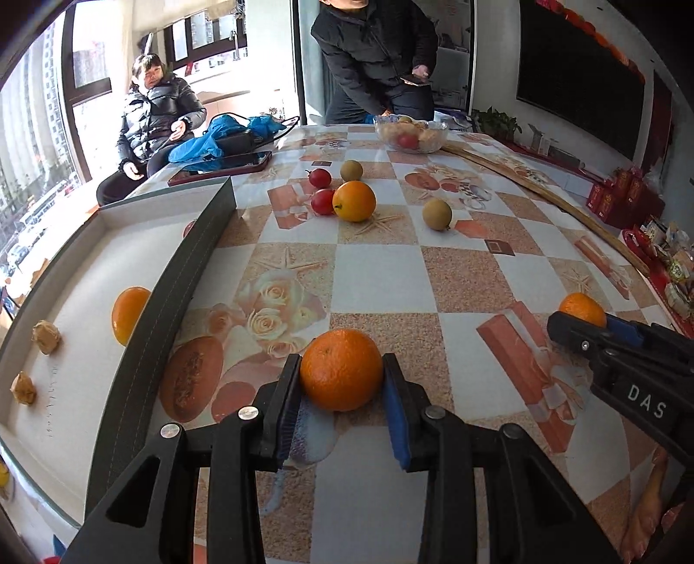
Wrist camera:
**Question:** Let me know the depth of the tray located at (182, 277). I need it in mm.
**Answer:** About 150mm

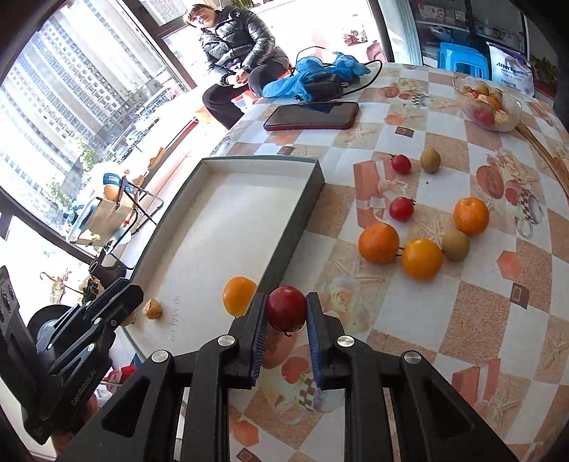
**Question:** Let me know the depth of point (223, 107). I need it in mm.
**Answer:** About 1201mm

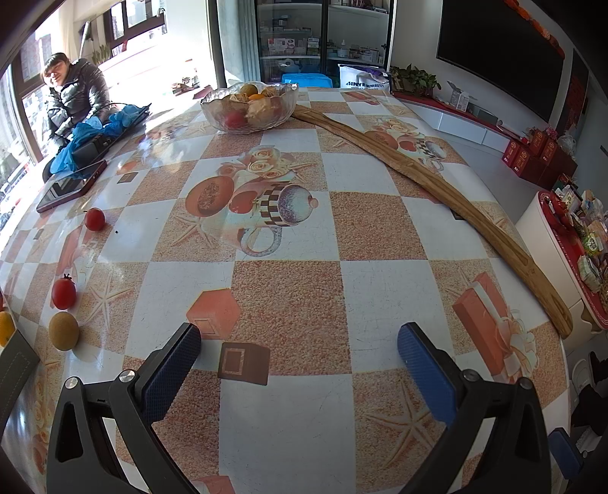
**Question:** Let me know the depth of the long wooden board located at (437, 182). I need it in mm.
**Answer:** About 176mm

